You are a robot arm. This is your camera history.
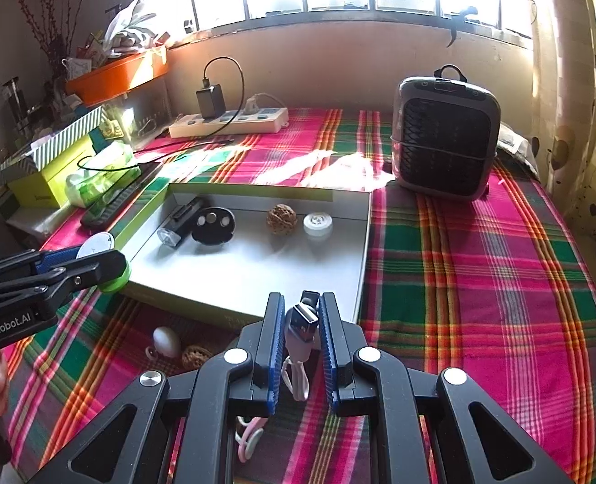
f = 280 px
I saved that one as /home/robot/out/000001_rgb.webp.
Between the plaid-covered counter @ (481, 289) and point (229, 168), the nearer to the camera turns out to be the plaid-covered counter @ (481, 289).
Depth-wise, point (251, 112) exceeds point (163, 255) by 0.220 m.
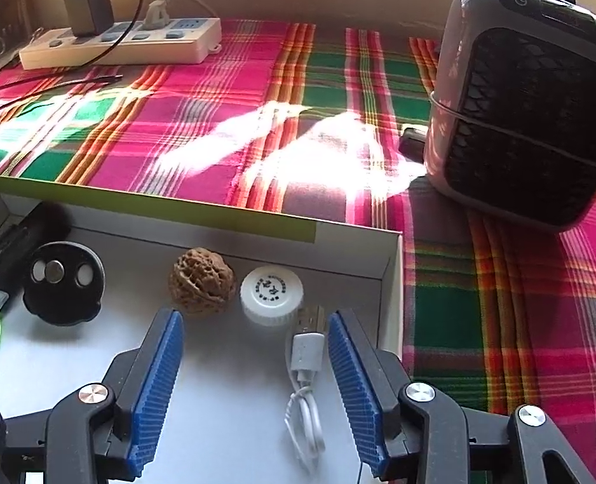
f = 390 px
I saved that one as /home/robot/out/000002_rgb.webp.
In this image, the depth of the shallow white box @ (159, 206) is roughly 0.178 m.
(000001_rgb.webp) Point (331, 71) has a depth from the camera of 0.514 m.
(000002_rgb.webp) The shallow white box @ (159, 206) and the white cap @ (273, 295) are 0.070 m apart.
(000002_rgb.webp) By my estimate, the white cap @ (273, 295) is 0.163 m from the camera.
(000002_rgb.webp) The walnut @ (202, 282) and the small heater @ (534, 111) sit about 0.178 m from each other.
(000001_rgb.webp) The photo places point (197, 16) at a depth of 0.490 m.
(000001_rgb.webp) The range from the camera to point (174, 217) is 0.280 m.
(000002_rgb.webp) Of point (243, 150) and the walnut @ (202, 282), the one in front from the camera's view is the walnut @ (202, 282).
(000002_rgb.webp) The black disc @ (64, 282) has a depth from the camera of 0.161 m.
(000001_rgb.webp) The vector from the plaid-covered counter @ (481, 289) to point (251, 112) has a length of 0.479 m.
